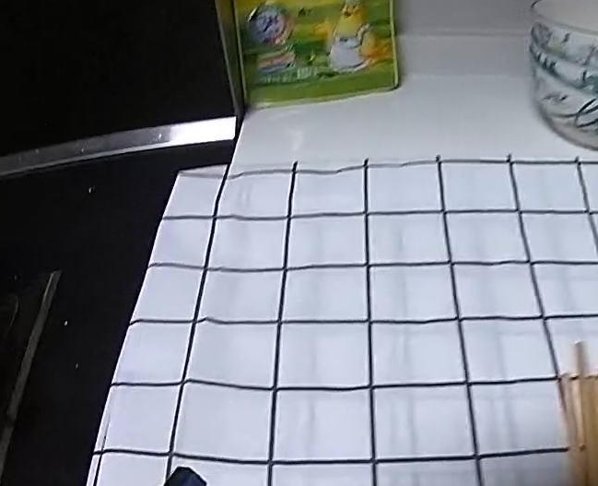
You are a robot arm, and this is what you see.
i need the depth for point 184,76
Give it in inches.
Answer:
16.2 inches
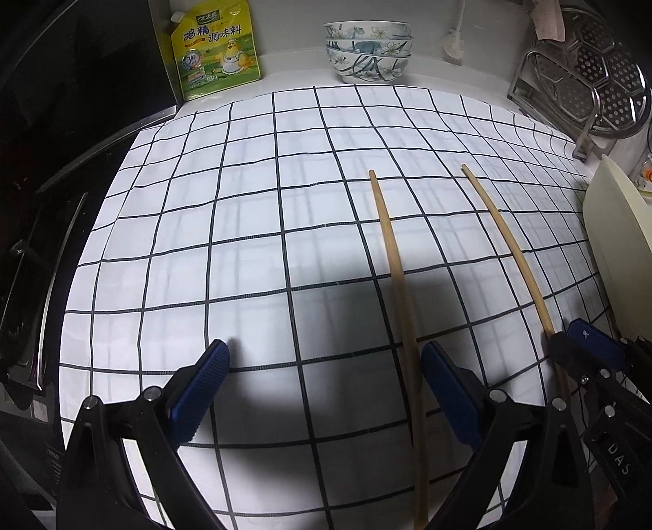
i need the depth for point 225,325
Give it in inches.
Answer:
4.8 inches
